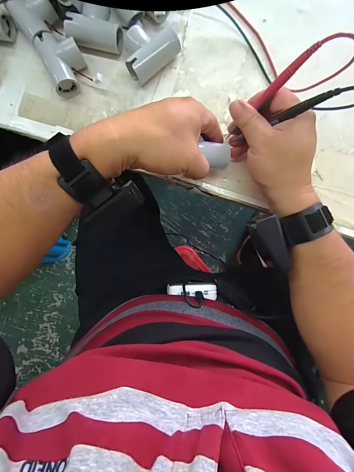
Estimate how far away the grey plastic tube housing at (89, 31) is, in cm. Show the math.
Edge pixels: (63, 26), (123, 40)
Real size ≈ 8.6 cm
Apparent size = √((123 - 63)² + (40 - 26)²) = 62 px
Focal length ≈ 230 px
Depth = focal length · real size / apparent size = 230 · 8.6 / 62 = 31.9 cm
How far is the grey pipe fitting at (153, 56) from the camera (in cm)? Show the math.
Edge pixels: (130, 74), (177, 35)
Real size ≈ 8.5 cm
Apparent size = √((177 - 130)² + (74 - 35)²) = 61 px
Depth = focal length · real size / apparent size = 230 · 8.5 / 61 = 32.0 cm
